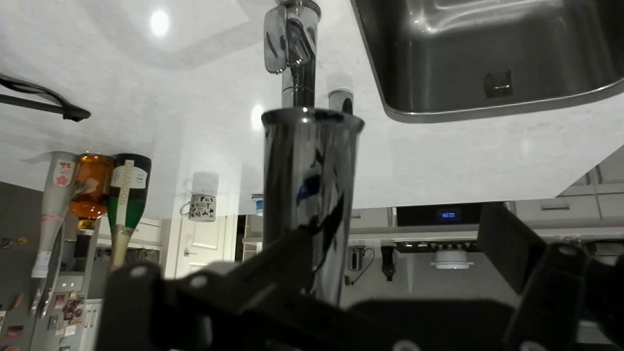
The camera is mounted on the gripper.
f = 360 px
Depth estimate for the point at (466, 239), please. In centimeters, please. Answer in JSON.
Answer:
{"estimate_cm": 258.9}
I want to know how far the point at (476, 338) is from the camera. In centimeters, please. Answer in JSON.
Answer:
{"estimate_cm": 8.2}
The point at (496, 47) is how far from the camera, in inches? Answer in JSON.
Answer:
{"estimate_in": 28.2}
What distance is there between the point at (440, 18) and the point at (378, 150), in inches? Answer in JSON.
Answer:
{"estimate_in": 12.4}
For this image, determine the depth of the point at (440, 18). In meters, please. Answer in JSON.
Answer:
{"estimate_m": 0.739}
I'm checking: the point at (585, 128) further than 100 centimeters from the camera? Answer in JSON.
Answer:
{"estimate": false}
